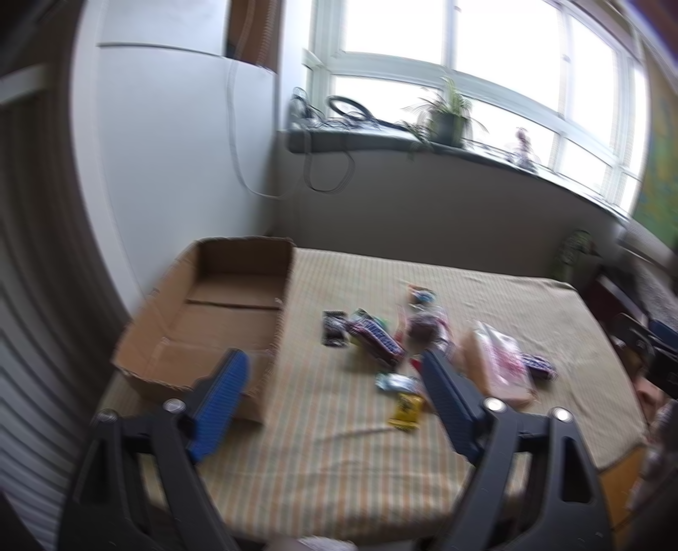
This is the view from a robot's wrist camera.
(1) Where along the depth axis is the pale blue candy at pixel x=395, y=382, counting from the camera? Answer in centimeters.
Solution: 25.8
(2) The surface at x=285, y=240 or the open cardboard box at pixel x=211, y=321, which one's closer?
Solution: open cardboard box at pixel x=211, y=321
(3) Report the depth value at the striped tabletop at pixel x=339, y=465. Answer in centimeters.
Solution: 18.9
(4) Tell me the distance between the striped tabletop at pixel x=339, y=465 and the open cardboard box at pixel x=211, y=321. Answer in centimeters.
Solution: 23.8
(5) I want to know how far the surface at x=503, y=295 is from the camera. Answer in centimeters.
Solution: 40.1
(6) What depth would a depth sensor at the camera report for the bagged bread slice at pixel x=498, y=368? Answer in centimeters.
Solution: 22.4
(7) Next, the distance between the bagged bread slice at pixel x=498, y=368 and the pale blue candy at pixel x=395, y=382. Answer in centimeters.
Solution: 11.3
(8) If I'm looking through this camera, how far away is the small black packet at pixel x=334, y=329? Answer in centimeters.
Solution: 31.8
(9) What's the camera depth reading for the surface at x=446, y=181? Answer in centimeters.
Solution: 71.0
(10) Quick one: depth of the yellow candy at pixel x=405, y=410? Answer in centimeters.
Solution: 22.9
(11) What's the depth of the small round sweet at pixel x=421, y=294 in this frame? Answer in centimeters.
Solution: 36.7
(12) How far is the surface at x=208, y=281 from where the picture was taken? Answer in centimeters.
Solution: 38.4
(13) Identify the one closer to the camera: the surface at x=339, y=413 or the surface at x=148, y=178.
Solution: surface at x=339, y=413
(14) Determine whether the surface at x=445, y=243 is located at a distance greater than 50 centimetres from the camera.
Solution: Yes
